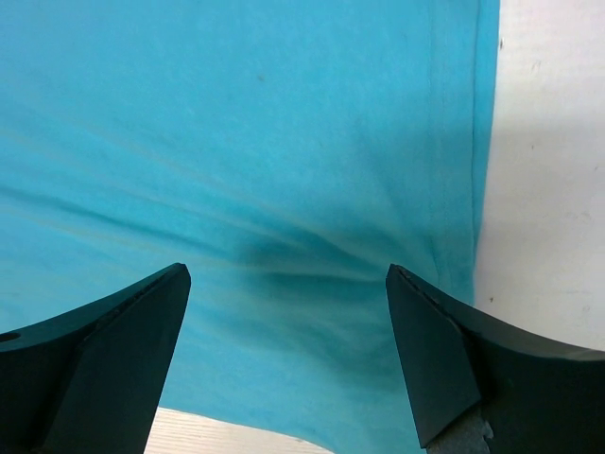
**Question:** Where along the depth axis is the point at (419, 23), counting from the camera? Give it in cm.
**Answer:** That's 14.8 centimeters.

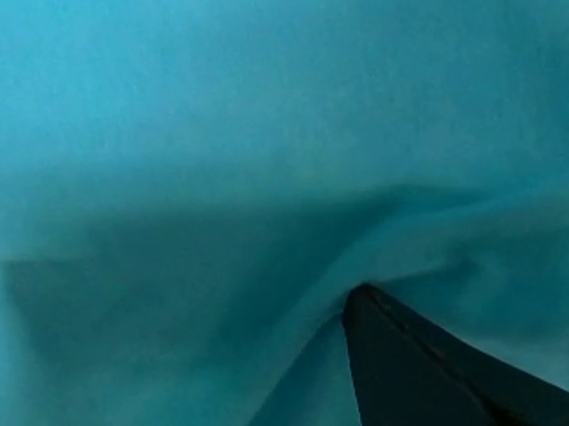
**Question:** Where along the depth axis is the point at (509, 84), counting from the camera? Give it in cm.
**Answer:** That's 13.3 centimeters.

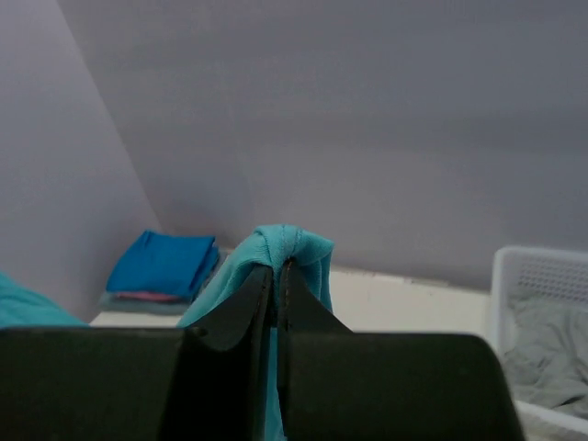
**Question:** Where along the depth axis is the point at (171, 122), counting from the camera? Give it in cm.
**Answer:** That's 87.7 centimeters.

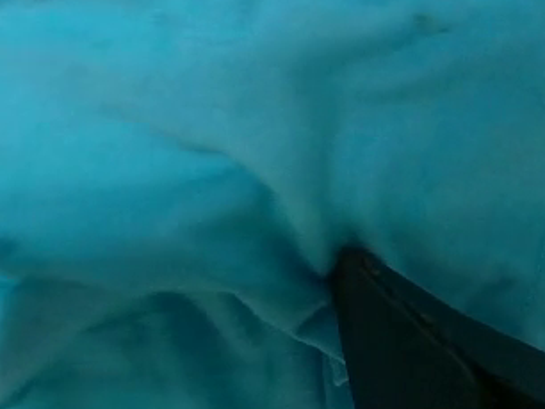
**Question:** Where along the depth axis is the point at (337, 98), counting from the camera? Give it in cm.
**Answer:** That's 13.7 centimeters.

